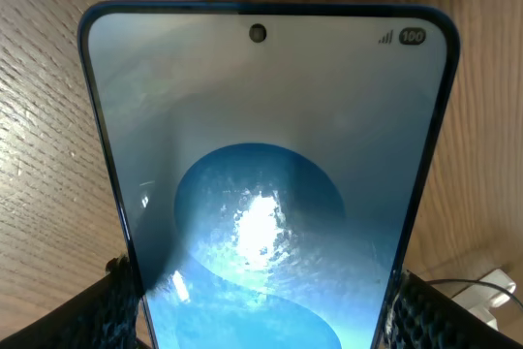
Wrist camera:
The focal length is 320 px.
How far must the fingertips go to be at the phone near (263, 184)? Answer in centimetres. 3.6
